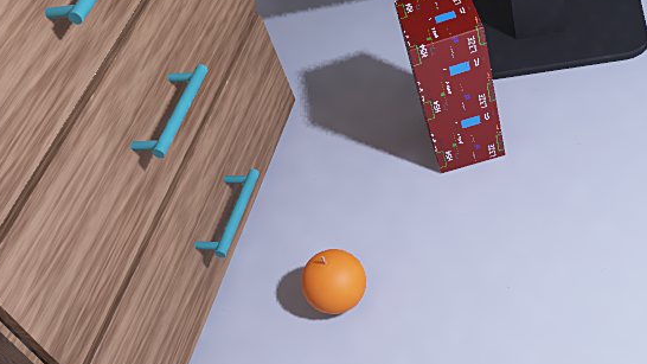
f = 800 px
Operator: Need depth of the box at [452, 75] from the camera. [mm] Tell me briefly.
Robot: The box at [452, 75] is at a depth of 766 millimetres.
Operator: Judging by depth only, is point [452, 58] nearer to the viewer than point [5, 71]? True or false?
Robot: False
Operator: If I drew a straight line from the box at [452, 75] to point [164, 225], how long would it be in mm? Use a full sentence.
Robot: The distance of the box at [452, 75] from point [164, 225] is about 303 millimetres.
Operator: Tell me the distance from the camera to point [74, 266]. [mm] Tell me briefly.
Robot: The depth of point [74, 266] is 615 millimetres.
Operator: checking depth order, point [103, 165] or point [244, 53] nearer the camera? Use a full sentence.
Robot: Out of point [103, 165] and point [244, 53], closest to the camera is point [103, 165].
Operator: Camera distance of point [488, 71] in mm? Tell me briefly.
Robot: The scene depth at point [488, 71] is 768 millimetres.
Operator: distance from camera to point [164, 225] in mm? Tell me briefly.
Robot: The camera is separated from point [164, 225] by 730 millimetres.
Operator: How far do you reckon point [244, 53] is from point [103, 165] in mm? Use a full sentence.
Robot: In the real scene, point [244, 53] and point [103, 165] are separated by 274 millimetres, point to point.
